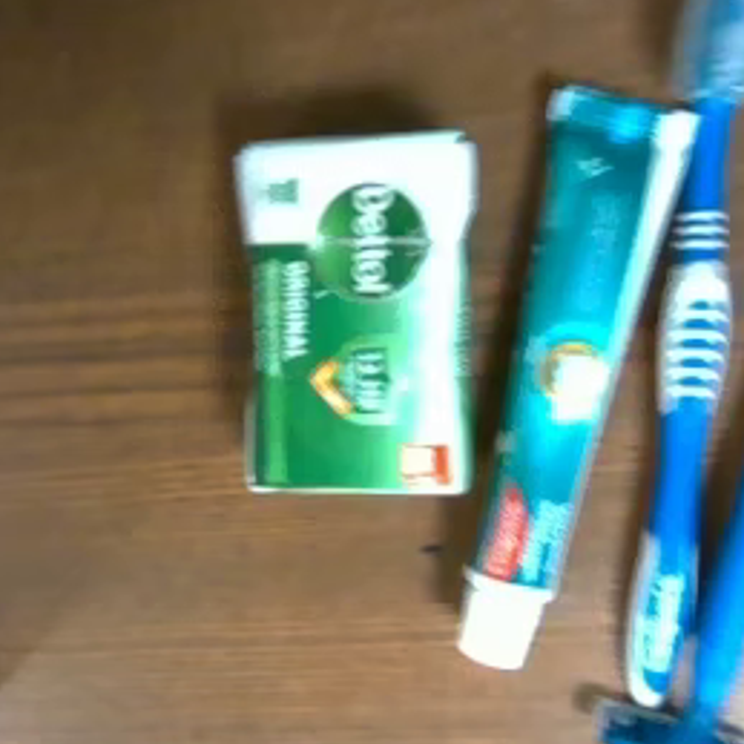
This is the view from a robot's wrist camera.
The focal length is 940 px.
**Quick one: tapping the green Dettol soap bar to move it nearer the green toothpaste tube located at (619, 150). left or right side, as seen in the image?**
left

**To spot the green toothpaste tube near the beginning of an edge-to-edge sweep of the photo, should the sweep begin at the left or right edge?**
right

